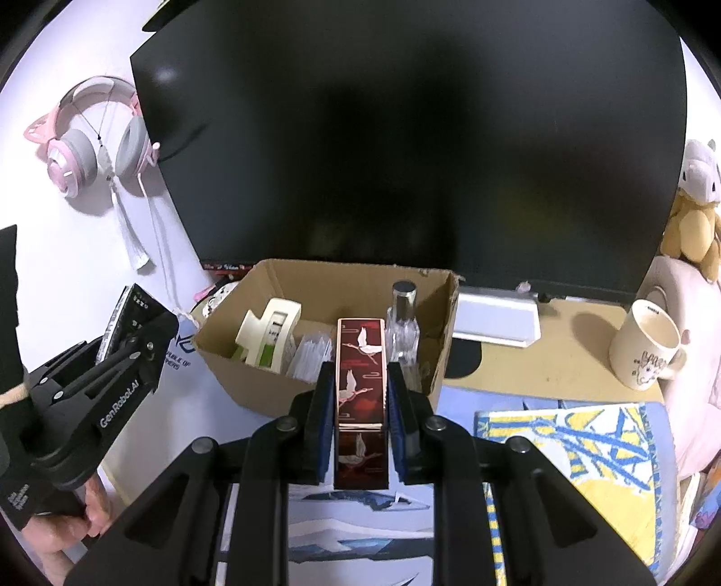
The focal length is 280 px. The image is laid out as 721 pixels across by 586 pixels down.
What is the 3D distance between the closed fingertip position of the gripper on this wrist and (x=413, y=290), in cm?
8.8

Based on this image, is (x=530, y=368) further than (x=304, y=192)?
Yes

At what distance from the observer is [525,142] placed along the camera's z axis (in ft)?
0.552

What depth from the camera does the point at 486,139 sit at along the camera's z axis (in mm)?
180

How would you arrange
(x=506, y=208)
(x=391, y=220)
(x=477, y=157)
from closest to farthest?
(x=477, y=157), (x=506, y=208), (x=391, y=220)

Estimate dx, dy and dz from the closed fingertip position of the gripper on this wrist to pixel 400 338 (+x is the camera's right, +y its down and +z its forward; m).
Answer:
(0.032, -0.007, 0.087)

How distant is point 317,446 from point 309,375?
192 mm

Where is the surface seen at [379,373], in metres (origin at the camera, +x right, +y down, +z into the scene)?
(0.009, 0.029, 0.111)

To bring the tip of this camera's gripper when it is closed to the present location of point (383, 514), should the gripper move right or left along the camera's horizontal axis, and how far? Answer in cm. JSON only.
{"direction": "right", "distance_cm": 2.1}

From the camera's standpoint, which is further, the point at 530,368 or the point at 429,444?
the point at 530,368

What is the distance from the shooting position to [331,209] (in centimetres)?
26.8

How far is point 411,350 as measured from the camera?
220 millimetres

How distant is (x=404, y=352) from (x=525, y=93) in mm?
235

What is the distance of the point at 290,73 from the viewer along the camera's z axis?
0.573 ft

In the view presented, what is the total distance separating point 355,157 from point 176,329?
0.204 metres

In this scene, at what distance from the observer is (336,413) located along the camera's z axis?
0.101m

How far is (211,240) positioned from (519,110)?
0.387m

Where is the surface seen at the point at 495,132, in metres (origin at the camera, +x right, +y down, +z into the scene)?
(0.110, -0.134, 0.173)

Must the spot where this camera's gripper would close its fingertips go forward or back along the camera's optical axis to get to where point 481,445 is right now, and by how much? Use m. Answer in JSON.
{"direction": "back", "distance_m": 0.059}

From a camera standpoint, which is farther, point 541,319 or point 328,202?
point 541,319

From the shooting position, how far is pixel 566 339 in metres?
0.310

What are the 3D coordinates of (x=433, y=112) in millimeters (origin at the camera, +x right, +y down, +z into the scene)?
(59, -148, 178)

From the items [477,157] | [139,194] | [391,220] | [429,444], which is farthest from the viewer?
[139,194]

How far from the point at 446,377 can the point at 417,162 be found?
0.228m

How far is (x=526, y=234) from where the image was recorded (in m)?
0.224

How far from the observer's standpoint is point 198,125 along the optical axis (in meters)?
0.223

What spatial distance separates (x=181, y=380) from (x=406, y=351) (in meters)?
0.319
